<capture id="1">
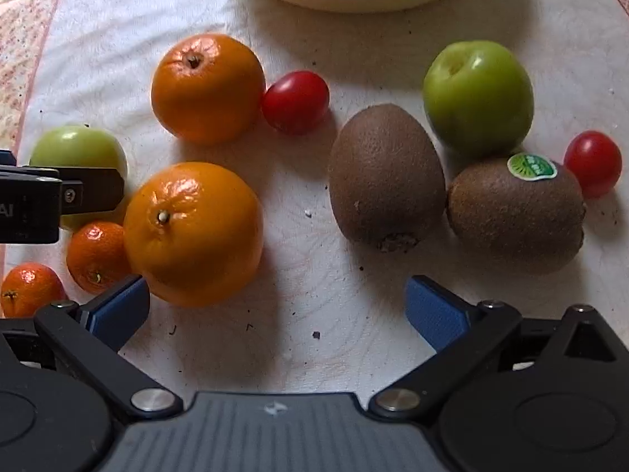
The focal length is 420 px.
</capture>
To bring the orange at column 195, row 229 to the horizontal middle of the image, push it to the right.
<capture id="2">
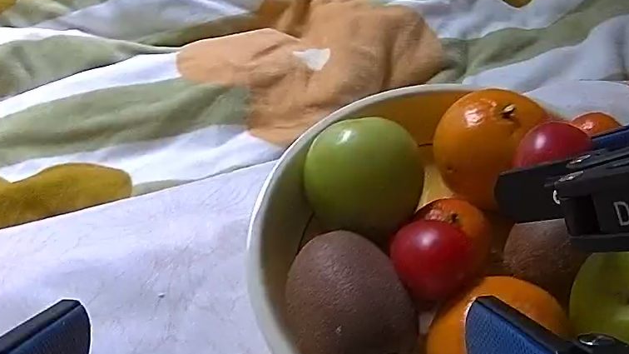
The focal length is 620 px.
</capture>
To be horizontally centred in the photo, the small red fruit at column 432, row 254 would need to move left.
